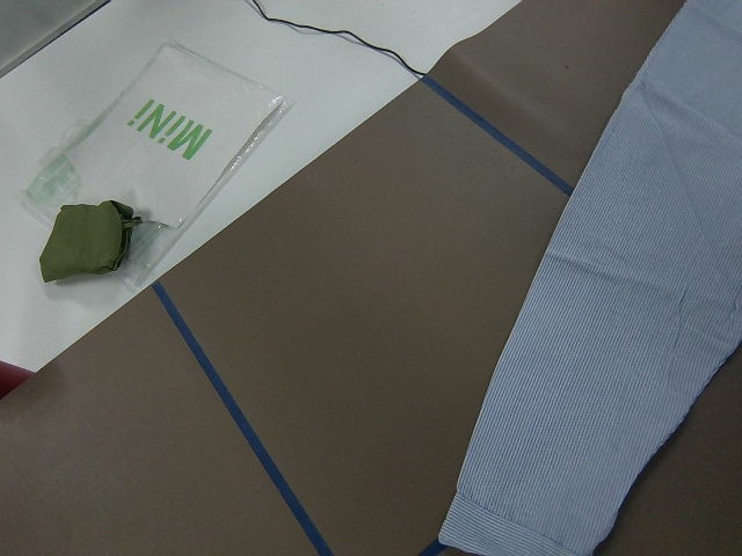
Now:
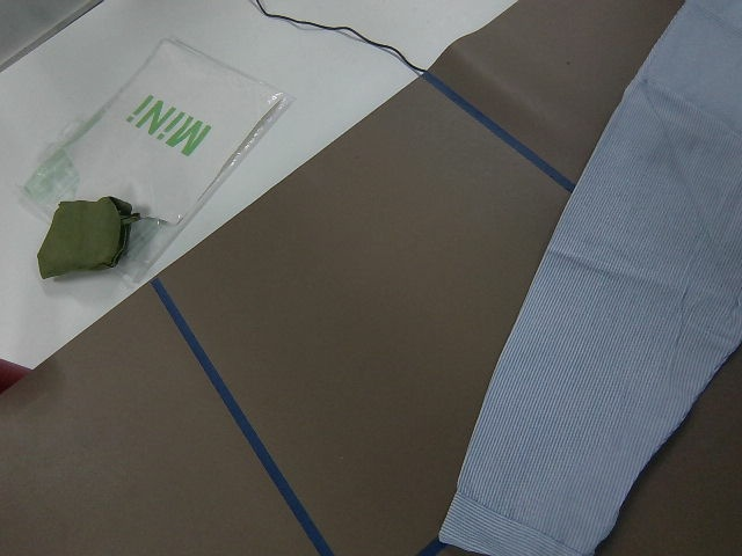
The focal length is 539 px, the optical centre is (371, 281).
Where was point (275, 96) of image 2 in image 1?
[275, 100]
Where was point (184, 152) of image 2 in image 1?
[185, 155]
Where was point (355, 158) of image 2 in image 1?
[355, 161]
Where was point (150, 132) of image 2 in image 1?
[151, 136]
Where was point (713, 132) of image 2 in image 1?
[711, 135]
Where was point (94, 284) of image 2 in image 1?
[96, 287]
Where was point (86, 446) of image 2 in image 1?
[88, 449]
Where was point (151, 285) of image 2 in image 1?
[152, 288]
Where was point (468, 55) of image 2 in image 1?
[467, 58]
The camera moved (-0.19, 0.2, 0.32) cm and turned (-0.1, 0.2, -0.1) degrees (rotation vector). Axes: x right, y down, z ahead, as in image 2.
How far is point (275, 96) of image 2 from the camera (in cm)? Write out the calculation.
In image 1: (275, 100)
Lens distortion: small
With the camera's turn undone = (275, 100) rotated by (0.1, -0.2, 0.1) degrees = (273, 99)
Disparity in y = 99 − 96 = 3 px, too small to triangulate
Depth by eye ≈ 82.1 cm
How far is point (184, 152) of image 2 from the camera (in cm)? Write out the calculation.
In image 1: (185, 155)
Lens distortion: small
With the camera's turn undone = (185, 155) rotated by (0.1, -0.2, 0.1) degrees = (183, 154)
Disparity in y = 154 − 152 = 2 px, too small to triangulate
Depth by eye ≈ 81.3 cm
